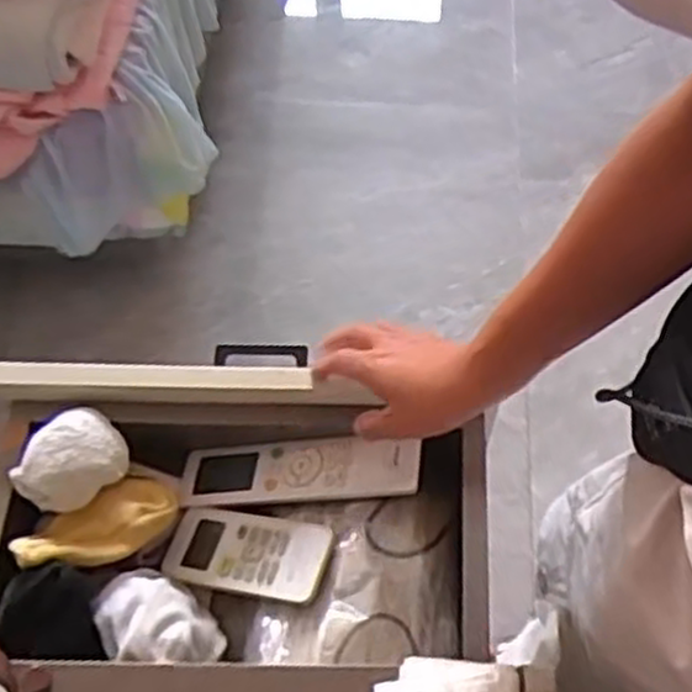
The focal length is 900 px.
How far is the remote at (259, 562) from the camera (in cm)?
64.5
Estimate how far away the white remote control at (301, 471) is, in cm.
67.8
